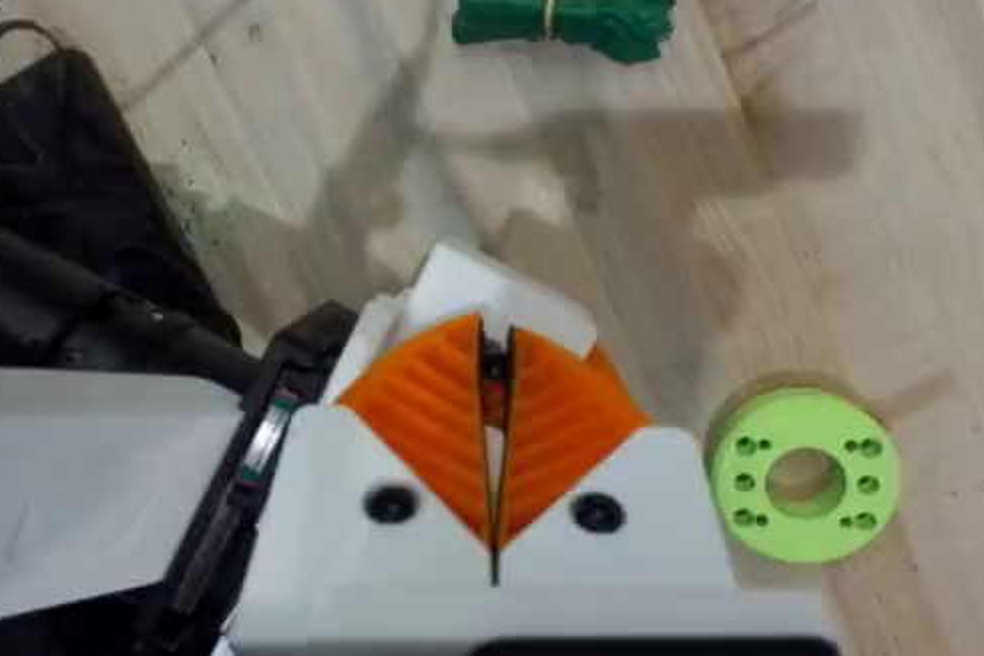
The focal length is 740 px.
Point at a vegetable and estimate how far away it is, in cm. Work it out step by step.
Pixel: (559, 13)
Edges: (453, 11), (674, 27)
Apparent span = √((674 − 453)² + (27 − 11)²) = 222 px
Actual span ≈ 9.7 cm
Distance = focal length × actual span / apparent span = 740 × 9.7 / 222 = 32.3 cm
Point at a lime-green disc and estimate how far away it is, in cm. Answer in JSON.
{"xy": [804, 472], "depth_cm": 36.4}
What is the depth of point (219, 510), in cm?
19.3
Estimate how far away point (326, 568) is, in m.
0.105
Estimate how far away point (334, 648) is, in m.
0.090
